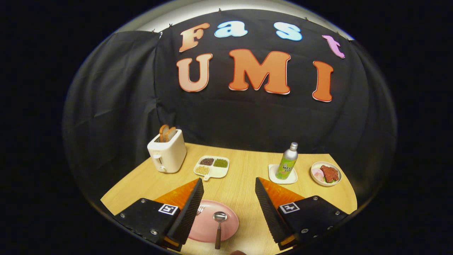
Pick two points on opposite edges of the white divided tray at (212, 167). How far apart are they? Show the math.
Real size ≈ 15.5 cm
Edges: (194, 167), (228, 170)
Apparent size = √((228 − 194)² + (170 − 167)²) = 34 px
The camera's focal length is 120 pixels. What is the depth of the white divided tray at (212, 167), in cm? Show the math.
Distance from the camera = focal length × real size ÷ apparent size = 120 × 15.5 ÷ 34 = 54.7 cm
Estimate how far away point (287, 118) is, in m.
0.62
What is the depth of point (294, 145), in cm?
37.0
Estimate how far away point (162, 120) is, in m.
0.84
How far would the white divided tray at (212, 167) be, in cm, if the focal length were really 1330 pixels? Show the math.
Distance from the camera = focal length × real size ÷ apparent size = 1330 × 15.5 ÷ 34 = 606.3 cm
